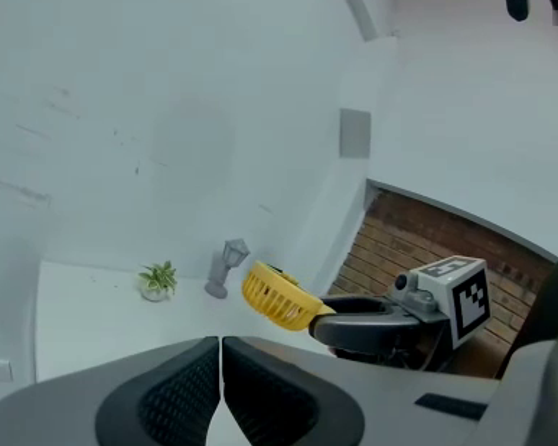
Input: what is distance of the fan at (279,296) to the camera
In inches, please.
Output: 7.4
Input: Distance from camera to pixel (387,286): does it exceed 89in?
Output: No
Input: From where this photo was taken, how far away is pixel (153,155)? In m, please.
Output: 0.417
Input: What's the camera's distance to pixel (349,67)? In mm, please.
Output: 936
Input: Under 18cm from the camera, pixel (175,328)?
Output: No
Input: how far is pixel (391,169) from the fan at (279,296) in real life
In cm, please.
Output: 101.5
